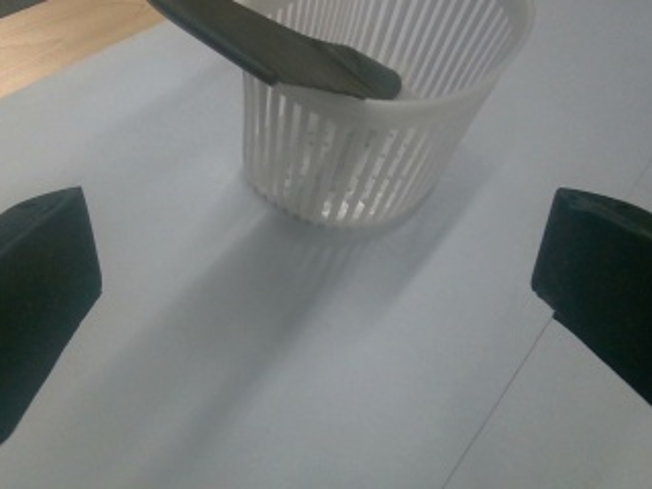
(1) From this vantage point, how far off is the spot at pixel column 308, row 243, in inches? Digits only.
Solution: 9
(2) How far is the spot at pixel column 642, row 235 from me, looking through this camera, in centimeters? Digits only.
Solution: 7
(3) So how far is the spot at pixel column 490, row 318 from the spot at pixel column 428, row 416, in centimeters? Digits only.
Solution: 6
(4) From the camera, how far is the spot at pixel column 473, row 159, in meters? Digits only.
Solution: 0.28
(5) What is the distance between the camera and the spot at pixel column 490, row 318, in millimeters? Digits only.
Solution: 222
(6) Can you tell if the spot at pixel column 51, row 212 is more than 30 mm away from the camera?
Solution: Yes
